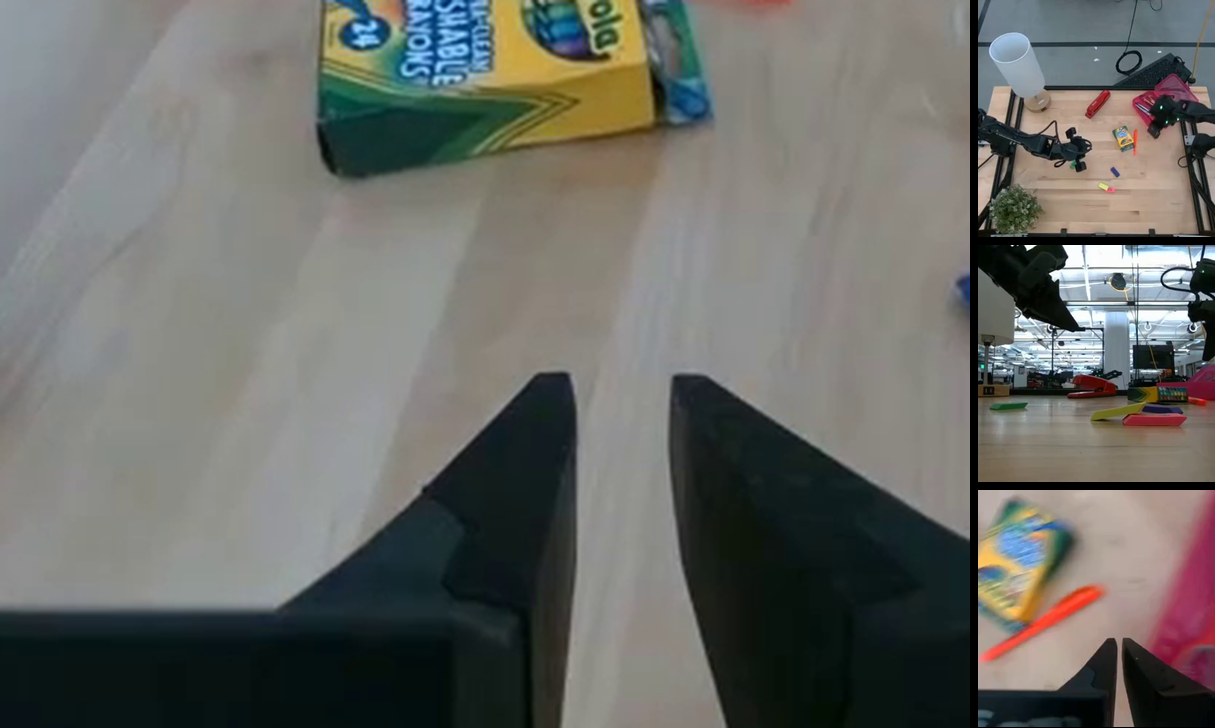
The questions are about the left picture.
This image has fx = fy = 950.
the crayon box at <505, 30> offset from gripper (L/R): 2.0 centimeters left
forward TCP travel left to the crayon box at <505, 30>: 19.0 centimeters
